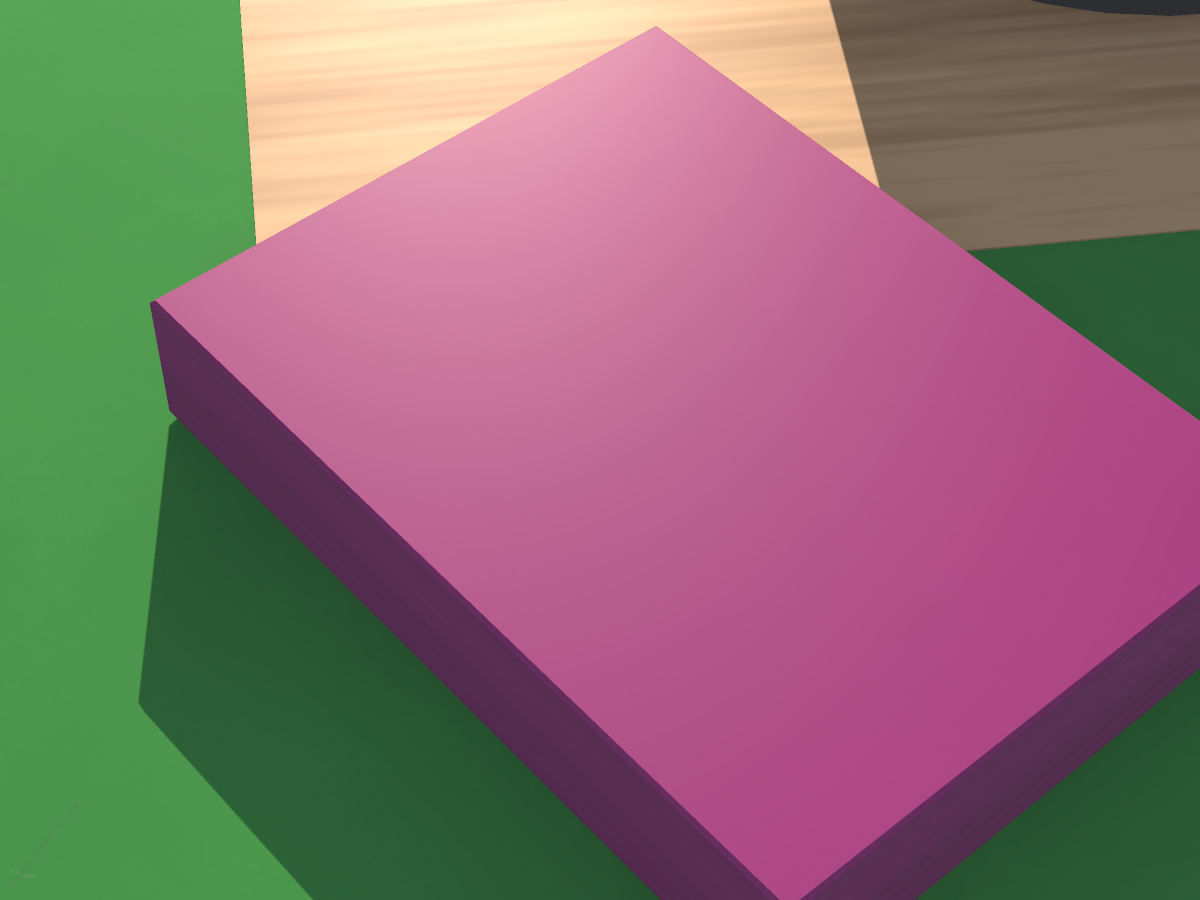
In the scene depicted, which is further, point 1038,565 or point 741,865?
point 1038,565

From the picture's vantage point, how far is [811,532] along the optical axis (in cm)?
40.3

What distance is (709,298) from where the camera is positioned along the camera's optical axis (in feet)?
1.442

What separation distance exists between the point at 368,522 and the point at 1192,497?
0.140 m

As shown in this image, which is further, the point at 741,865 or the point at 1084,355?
the point at 1084,355

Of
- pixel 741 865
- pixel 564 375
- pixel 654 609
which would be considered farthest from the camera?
pixel 564 375

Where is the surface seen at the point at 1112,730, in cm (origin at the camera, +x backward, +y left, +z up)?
(-40.9, -8.7, -4.8)

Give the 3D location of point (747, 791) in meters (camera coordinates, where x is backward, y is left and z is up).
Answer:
(-0.369, -0.023, -0.052)

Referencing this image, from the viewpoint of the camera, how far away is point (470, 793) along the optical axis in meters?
0.405

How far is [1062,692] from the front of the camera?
382 mm

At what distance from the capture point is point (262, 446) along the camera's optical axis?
0.430 meters

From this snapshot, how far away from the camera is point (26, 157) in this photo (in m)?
0.510

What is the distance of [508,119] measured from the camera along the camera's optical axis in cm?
47.2

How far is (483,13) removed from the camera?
1.780 feet

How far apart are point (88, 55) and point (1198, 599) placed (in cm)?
27.5

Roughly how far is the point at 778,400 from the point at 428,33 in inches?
6.24

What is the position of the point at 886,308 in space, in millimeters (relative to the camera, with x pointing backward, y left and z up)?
(-438, -52, 26)

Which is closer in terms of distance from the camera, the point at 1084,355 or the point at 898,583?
the point at 898,583

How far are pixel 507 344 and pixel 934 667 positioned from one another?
0.100m

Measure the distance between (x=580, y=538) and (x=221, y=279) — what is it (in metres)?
0.090

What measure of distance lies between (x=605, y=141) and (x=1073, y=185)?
106mm

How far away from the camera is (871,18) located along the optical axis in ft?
1.781

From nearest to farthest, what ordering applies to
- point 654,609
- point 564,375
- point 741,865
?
point 741,865
point 654,609
point 564,375
